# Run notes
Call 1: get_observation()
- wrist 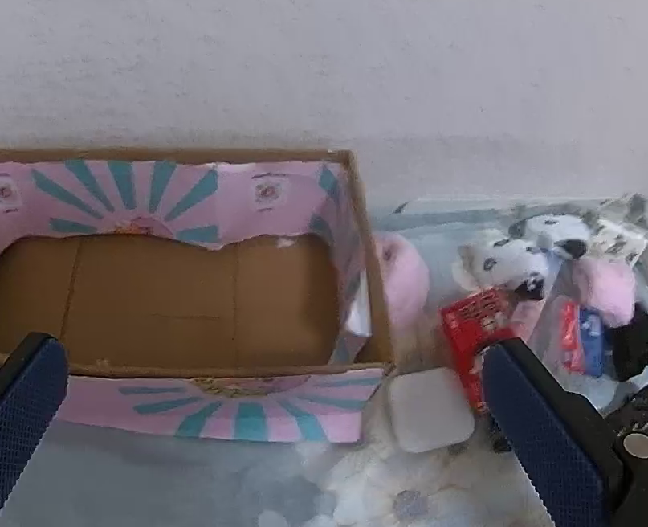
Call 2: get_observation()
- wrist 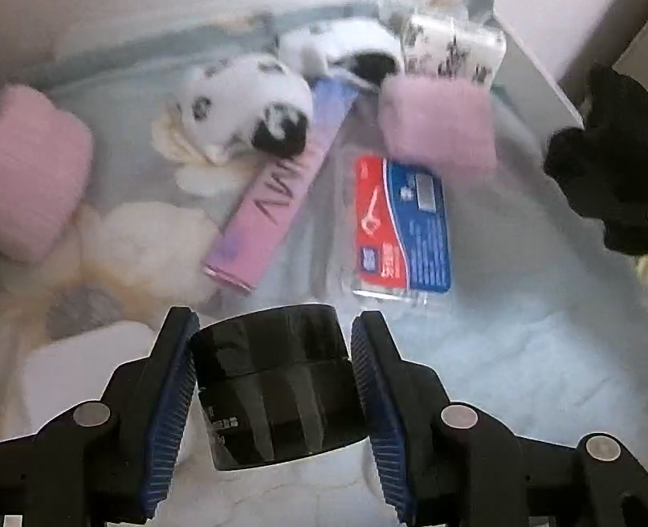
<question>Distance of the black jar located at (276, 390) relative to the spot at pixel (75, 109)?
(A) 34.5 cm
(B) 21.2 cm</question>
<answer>(B) 21.2 cm</answer>
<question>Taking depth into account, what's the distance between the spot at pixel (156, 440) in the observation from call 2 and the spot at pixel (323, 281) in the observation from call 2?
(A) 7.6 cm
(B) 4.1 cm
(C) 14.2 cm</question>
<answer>(C) 14.2 cm</answer>
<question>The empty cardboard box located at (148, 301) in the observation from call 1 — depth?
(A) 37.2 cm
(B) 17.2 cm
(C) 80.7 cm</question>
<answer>(A) 37.2 cm</answer>
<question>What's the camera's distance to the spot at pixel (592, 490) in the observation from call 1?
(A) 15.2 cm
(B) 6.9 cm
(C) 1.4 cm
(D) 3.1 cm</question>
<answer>(B) 6.9 cm</answer>
